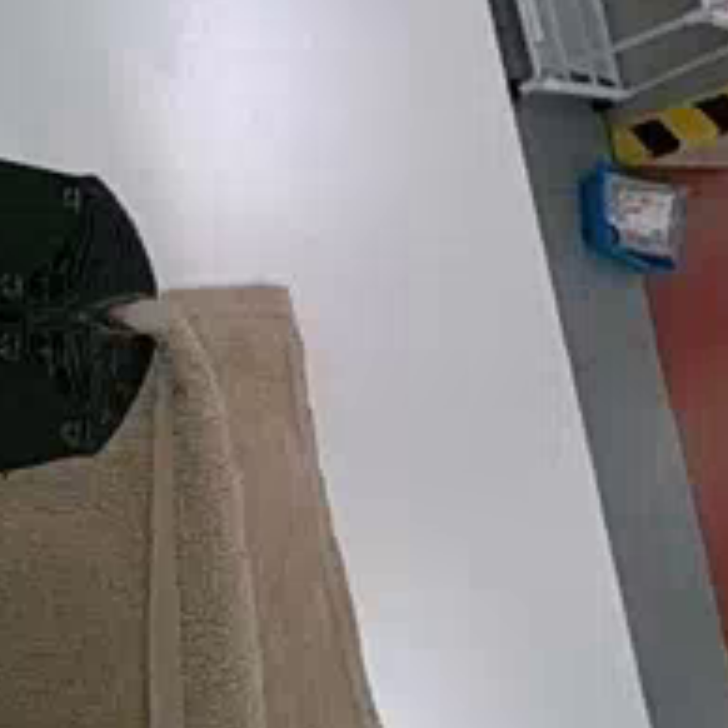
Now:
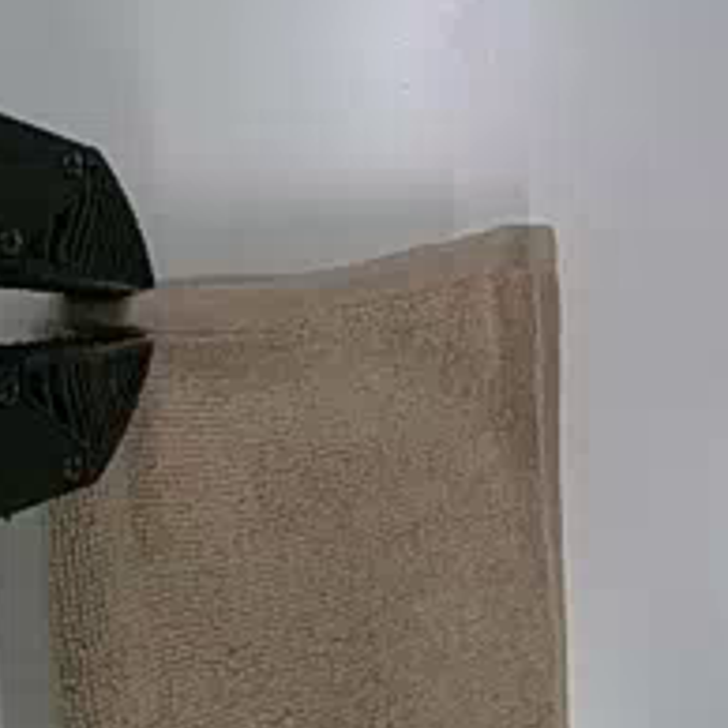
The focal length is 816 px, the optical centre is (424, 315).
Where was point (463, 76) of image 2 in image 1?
[164, 88]
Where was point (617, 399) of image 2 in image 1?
[350, 359]
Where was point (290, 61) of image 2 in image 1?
out of view
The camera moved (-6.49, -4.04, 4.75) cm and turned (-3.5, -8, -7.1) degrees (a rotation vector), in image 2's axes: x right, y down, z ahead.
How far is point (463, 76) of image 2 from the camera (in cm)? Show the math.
In image 1: (164, 88)
Lens distortion: small
Corrected for the turn = (164, 88) rotated by (3.5, 8, 7.1) degrees = (313, 18)
Disparity in x = 313 - 463 = -150 px
Pixels from centre = 313 - 424 = -111 px
Depth = (focal length * move right - pixels from centre * move ahead) / disparity = (816 * (-6.49) - (-111) * 4.75) / (-150) = (-5295.84 - (-527.25)) / (-150) = -4768.59 / (-150) = 31.8 cm
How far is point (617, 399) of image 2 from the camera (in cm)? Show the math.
In image 1: (350, 359)
Lens distortion: small
Corrected for the turn = (350, 359) rotated by (3.5, 8, 7.1) degrees = (462, 307)
Disparity in x = 462 - 617 = -155 px
Pixels from centre = 462 - 424 = 38 px
Depth = (focal length * move right - pixels from centre * move ahead) / disparity = (816 * (-6.49) - 38 * 4.75) / (-155) = (-5295.84 - 180.5) / (-155) = -5476.34 / (-155) = 35.3 cm
